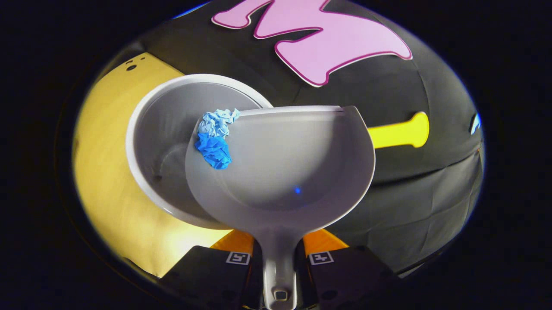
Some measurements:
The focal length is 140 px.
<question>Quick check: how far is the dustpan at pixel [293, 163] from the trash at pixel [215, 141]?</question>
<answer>97 mm</answer>
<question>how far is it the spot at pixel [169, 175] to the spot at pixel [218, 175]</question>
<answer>90 mm</answer>
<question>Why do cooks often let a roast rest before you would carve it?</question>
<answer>So it keeps its juices</answer>
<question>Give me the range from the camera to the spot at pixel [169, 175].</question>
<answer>157 mm</answer>
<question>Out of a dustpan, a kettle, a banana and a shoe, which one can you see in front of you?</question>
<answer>Dustpan</answer>
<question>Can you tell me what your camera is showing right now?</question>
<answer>A grey scoop held in front of my gripper has crumpled blue pieces at its left edge, with a round pale container behind it and a pink letter-shaped piece on a dark surface.</answer>
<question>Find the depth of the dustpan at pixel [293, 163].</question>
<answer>153 mm</answer>
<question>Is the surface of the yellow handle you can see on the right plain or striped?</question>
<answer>Plain</answer>
